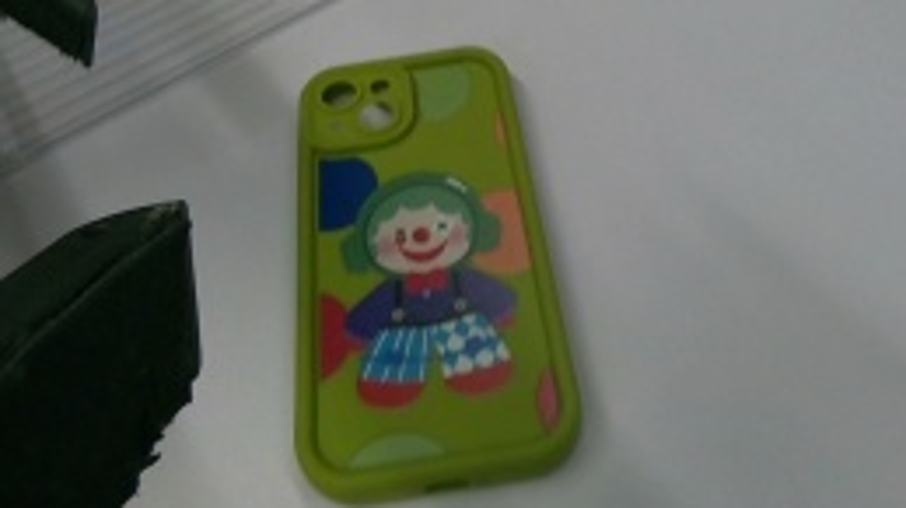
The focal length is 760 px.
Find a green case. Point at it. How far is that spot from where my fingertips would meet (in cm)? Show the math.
Where the fingertips would meet: pixel (549, 212), depth ≈ 11.2 cm
Green case: pixel (435, 383), depth ≈ 20.4 cm
Ahead = object depth - fingertip depth = 20.4 - 11.2 = 9.2 cm
Right of the fingertips ≈ -2.3 cm
Down from the fingertips ≈ 5.1 cm
Total distance = √(ahead² + right² + down²) = √(9.2² + (-2.3)² + 5.1²) = 10.8 cm
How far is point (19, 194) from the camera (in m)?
0.270
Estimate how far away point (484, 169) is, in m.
0.248
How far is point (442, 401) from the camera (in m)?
0.201
